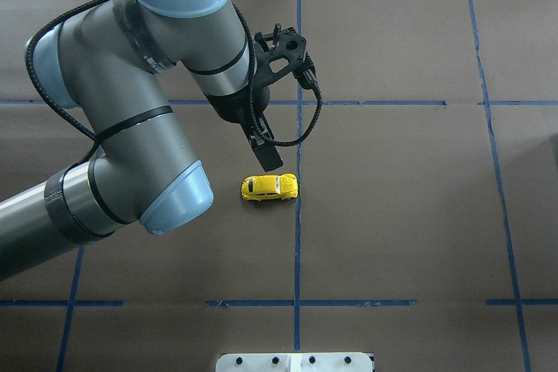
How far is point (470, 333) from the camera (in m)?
0.740
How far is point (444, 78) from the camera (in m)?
0.925
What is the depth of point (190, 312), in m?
0.749
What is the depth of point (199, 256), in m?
0.787
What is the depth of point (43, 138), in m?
0.860
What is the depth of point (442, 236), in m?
0.799
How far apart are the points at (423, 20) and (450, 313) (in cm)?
63.2
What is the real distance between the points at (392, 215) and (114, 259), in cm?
52.6
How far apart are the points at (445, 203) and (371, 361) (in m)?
0.318
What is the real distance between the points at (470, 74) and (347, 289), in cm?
53.3
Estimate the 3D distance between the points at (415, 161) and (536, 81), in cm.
33.7
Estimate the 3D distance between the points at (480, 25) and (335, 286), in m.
0.669
